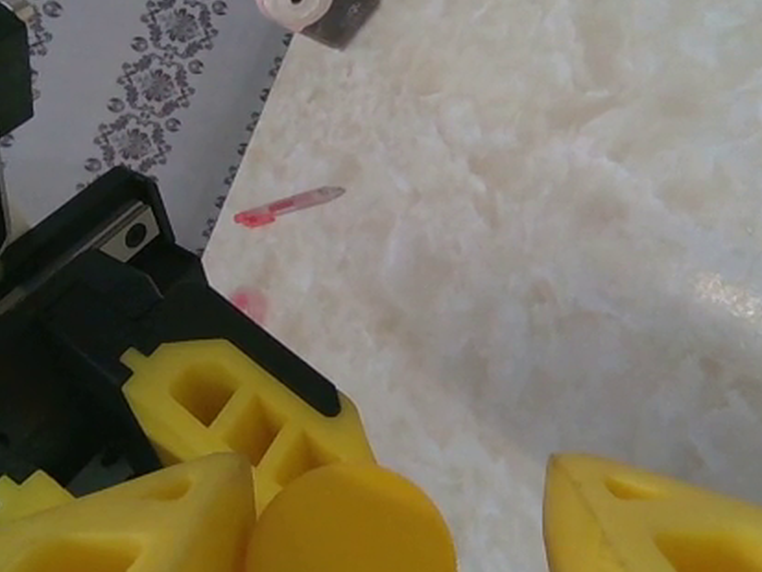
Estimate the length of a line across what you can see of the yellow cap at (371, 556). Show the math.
Real span ≈ 2.5 cm
Endpoints: (248, 556), (454, 556)
Span in the image = 454 − 248 = 206 px
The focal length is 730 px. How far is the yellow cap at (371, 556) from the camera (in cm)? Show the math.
Distance = focal length × real span ÷ span in the image = 730 × 2.5 ÷ 206 = 8.9 cm
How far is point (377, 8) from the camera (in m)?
0.550
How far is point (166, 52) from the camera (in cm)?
66.7
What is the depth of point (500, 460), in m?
0.362
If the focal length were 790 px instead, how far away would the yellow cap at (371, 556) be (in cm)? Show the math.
Distance = focal length × real span ÷ span in the image = 790 × 2.5 ÷ 206 = 9.6 cm
